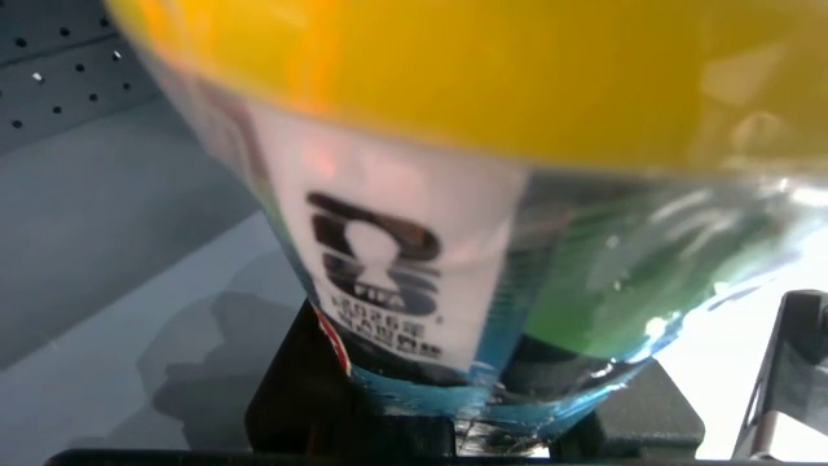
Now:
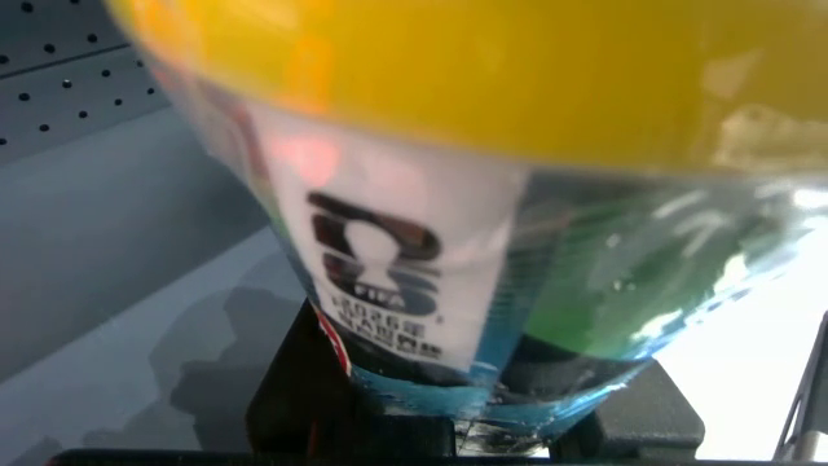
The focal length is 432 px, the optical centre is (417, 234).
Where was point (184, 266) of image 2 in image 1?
[168, 267]
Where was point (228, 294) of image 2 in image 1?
[214, 296]
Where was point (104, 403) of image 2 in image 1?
[88, 410]
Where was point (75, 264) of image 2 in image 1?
[53, 268]
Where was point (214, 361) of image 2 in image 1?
[201, 365]
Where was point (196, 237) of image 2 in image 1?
[179, 238]
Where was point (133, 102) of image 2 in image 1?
[109, 98]
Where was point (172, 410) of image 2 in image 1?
[160, 417]
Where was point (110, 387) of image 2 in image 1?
[95, 394]
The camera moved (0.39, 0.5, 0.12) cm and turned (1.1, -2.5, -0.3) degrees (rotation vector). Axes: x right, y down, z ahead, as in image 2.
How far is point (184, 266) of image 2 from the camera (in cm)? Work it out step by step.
In image 1: (168, 267)
Lens distortion: small
With the camera's turn undone = (168, 267) rotated by (-1.1, 2.5, 0.3) degrees = (192, 273)
Parallax in x = 192 − 184 = 8 px, too small to triangulate
Depth by eye ≈ 26.9 cm
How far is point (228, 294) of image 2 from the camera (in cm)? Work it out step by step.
In image 1: (214, 296)
Lens distortion: small
With the camera's turn undone = (214, 296) rotated by (-1.1, 2.5, 0.3) degrees = (236, 302)
Parallax in x = 236 − 228 = 8 px, too small to triangulate
Depth by eye ≈ 26.3 cm
